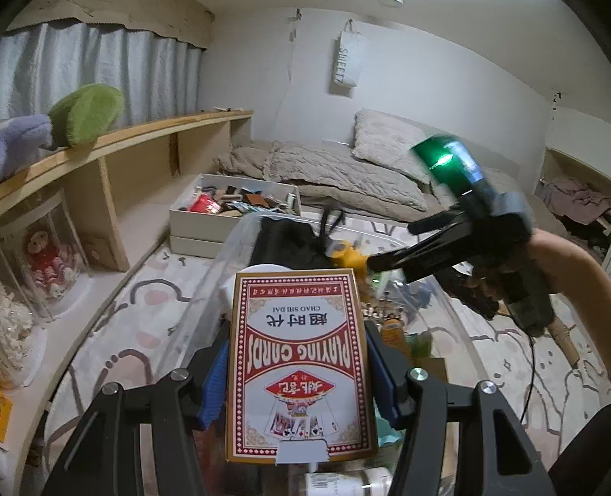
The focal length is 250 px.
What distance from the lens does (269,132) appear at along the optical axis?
49.27 inches

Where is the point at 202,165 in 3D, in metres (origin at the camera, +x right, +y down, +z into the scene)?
(-0.443, -0.362, 0.976)

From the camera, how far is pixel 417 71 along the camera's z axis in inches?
38.89

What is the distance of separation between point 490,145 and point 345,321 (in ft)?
5.521

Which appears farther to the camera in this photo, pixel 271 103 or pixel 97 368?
pixel 271 103

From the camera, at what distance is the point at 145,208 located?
0.693m

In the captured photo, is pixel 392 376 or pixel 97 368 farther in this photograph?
pixel 97 368

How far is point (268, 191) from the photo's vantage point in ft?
2.477

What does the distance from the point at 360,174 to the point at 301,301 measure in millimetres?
931

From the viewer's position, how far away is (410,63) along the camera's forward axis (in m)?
0.970

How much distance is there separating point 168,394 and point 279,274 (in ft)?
0.247

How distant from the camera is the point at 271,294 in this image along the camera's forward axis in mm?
113

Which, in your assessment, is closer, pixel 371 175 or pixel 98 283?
pixel 98 283

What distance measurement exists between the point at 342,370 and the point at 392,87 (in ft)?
4.601

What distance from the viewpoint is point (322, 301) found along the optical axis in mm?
111

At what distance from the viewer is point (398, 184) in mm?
983

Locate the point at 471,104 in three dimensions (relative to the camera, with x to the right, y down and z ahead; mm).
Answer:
(970, -853, 1028)

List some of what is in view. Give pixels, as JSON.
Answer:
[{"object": "clear plastic container", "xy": [234, 244]}]
